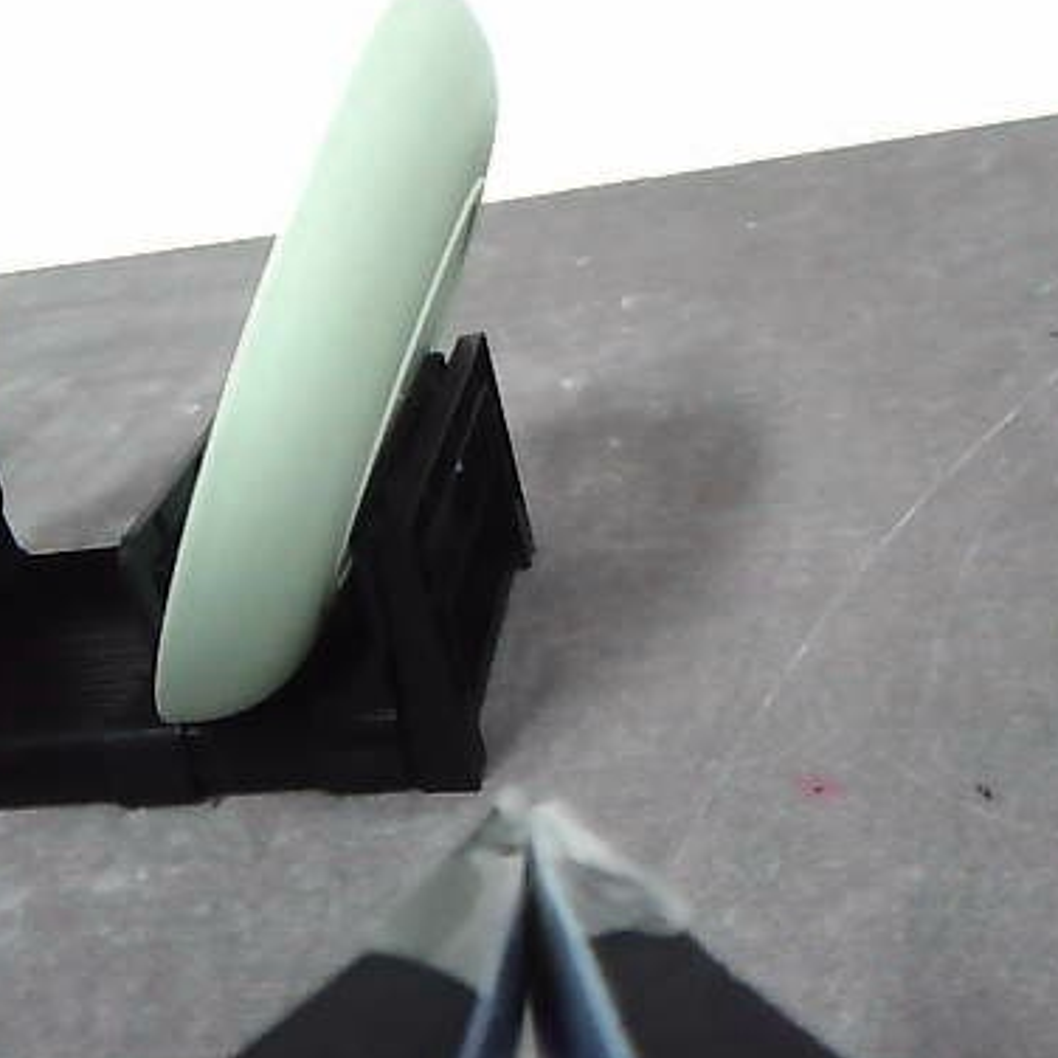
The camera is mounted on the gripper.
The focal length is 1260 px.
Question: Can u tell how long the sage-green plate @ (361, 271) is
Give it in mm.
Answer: 172 mm

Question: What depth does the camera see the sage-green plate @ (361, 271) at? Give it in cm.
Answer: 24.5 cm

